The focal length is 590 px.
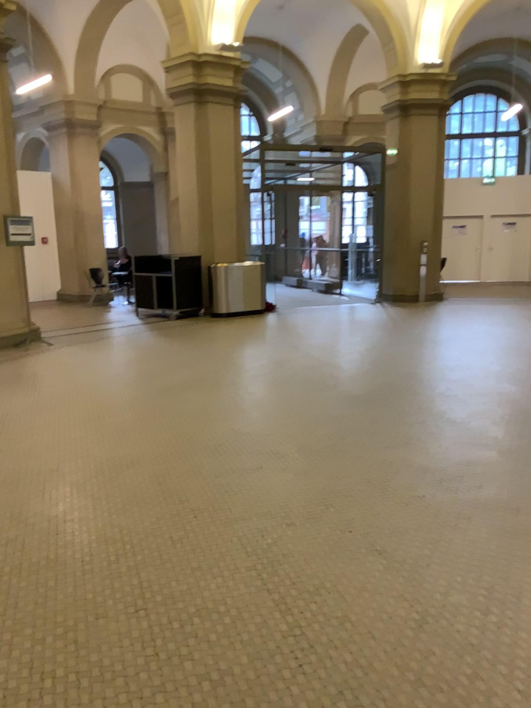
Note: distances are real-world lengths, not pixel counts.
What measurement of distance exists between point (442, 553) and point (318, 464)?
1.23m

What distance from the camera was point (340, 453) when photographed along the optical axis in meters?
4.05

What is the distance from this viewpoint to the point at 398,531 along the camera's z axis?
2971 millimetres

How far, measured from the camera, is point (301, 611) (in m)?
2.35

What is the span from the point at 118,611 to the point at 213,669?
527mm

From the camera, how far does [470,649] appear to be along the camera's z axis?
2.13m

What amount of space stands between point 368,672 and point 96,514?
174 centimetres

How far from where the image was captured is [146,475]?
3713mm

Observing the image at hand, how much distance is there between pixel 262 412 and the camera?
196 inches

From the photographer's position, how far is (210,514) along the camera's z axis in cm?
319

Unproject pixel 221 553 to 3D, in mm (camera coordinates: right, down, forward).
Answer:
(-217, 961, 2795)

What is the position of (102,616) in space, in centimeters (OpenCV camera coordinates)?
(-66, 106, 234)

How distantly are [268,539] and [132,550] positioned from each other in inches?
26.0

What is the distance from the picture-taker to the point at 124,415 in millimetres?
4938

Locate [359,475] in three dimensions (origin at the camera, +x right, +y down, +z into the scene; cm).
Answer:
(58, 78, 367)

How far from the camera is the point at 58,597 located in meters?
2.47

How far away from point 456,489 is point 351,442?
966mm
